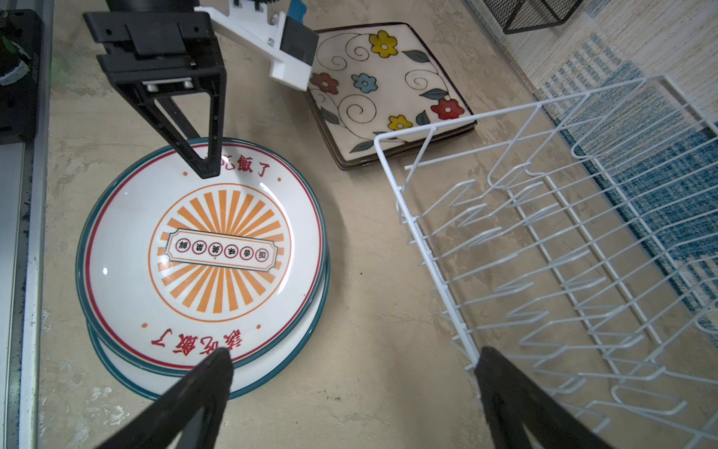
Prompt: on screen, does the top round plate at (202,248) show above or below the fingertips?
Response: above

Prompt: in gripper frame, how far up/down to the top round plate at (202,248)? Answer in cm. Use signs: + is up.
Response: -5

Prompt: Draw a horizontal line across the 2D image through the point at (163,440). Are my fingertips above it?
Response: yes

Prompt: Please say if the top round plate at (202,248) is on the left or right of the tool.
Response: left

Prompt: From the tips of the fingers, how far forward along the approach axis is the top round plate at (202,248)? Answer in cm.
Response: 15

